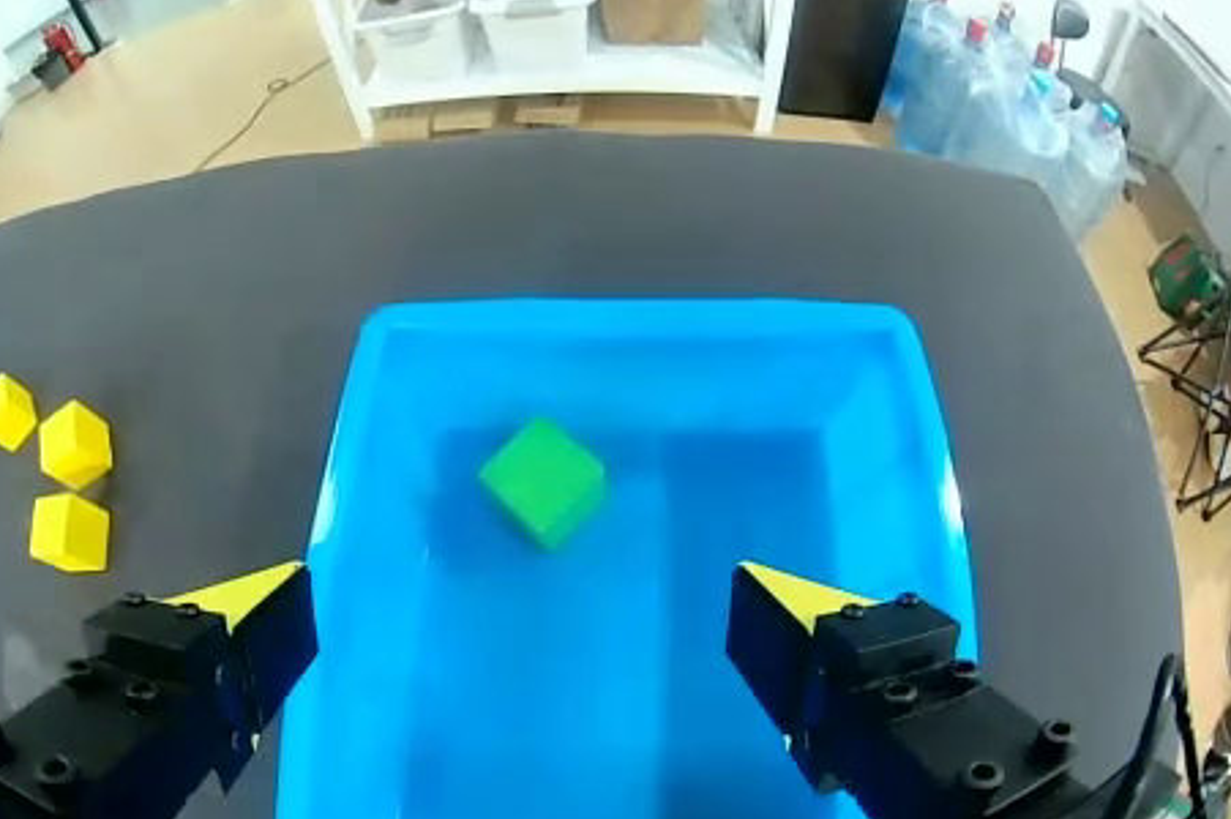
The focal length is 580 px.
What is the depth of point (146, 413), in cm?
24.9
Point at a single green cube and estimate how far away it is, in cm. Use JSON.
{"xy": [544, 481], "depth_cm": 18.1}
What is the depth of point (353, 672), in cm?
13.7
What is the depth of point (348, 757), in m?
0.13
